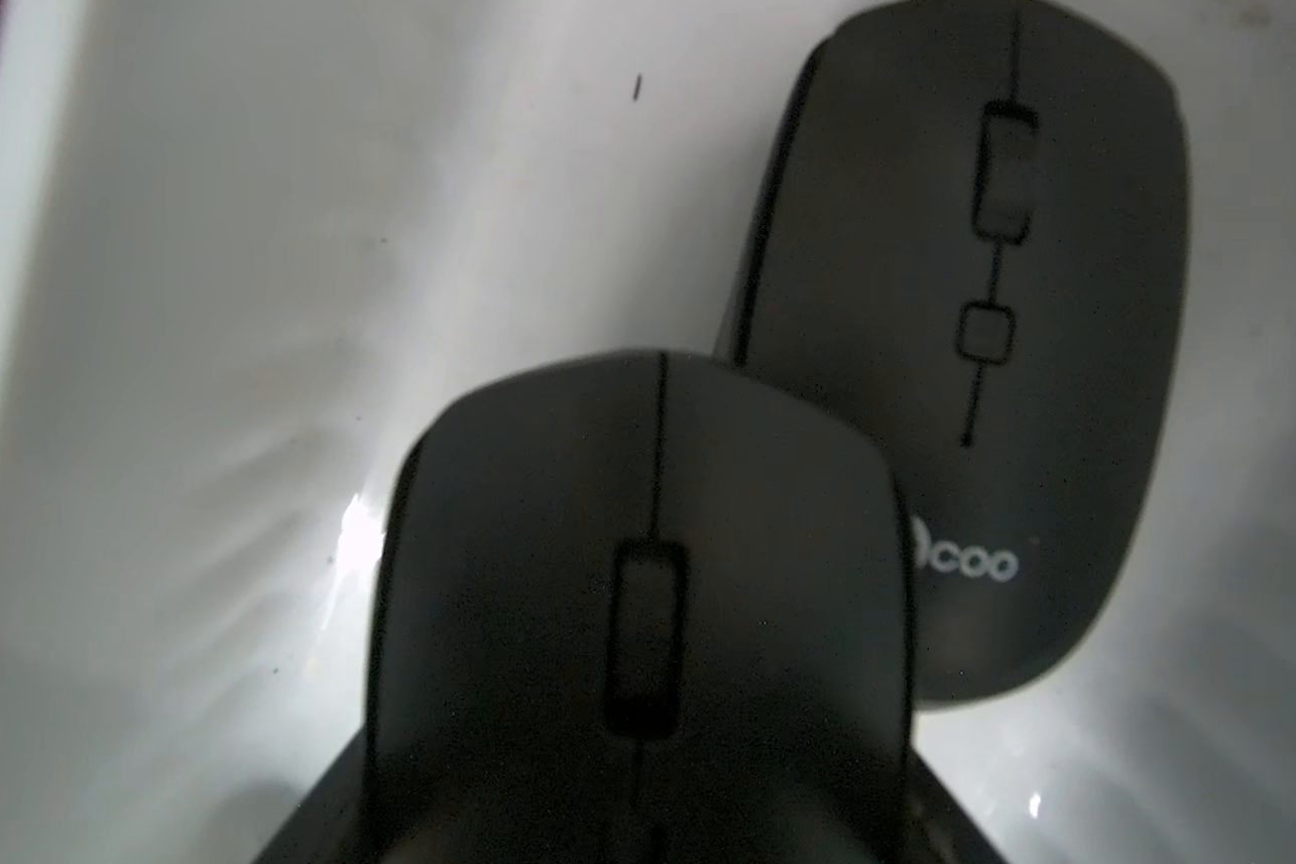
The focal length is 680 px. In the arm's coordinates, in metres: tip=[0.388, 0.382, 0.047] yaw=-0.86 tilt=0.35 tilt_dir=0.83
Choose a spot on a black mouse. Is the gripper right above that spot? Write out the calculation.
Black mouse: at (955, 298)
Where the gripper would land: (633, 632)
Error right in the picture: about 0.043 m
Error up in the picture: about 0.058 m
Picture right, in the arm's axes = (cos(yaw), sin(yaw)) = (cos(-0.86), sin(-0.86)) = (0.652, -0.758)
Picture up, in the arm's axes = (-sin(yaw), cos(yaw)) = (0.758, 0.652)
Move = error right * picture right + error up * picture up = 0.043 * (0.652, -0.758) + 0.058 * (0.758, 0.652) = (0.072, 0.005) m
Target = tip + move = (0.388, 0.382) + (0.072, 0.005) = (0.460, 0.387) m
Length of the move = sqrt(0.072^2 + 0.005^2) = 0.072 m
Lined up (within 0.02 m)? 0.072 >= 0.02, so no
